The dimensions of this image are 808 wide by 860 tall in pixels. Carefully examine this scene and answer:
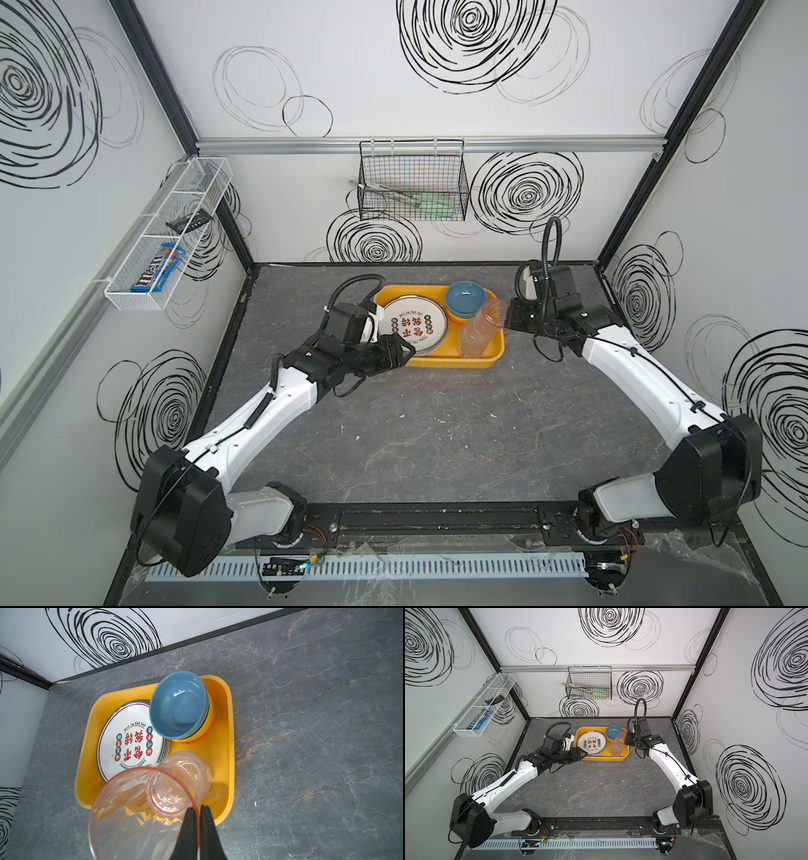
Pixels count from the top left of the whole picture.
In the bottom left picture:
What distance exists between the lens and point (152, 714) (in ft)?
0.873

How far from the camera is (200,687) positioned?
0.799ft

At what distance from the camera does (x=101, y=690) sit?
47.7cm

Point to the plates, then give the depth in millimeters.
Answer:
(130,742), 349 millimeters

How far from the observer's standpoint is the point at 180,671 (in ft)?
0.834

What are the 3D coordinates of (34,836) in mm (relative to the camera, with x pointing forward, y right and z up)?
(421, -486, -289)

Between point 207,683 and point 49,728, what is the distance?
62.8 centimetres

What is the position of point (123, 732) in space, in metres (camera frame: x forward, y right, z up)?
(0.366, -0.190, 0.001)

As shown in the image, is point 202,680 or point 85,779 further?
point 85,779

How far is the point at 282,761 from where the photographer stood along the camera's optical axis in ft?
0.859

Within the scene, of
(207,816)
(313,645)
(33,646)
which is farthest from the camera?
(33,646)

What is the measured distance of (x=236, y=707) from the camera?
314mm

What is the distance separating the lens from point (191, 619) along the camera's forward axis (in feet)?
1.262

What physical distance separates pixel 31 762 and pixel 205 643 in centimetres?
71.7

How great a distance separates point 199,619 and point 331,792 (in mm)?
463

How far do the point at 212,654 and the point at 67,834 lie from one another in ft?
1.954

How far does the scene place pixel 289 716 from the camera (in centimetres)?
27.6

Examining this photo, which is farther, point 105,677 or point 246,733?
point 105,677

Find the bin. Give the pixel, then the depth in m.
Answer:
(221, 760), 0.293 m
